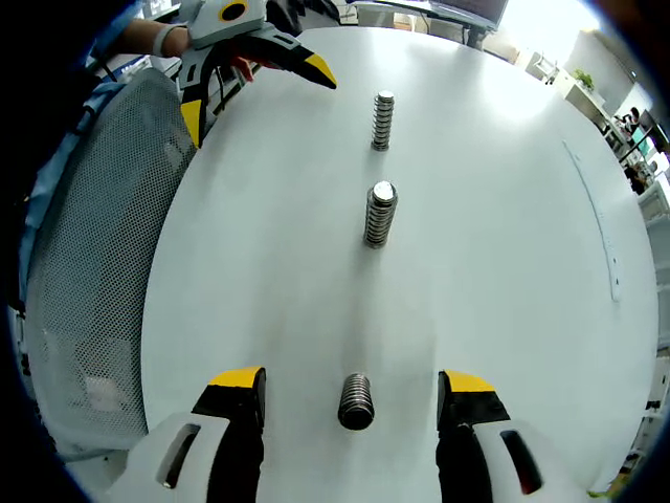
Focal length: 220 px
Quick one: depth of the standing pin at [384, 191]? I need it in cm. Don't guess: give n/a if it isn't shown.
10.7
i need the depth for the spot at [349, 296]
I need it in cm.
15.1
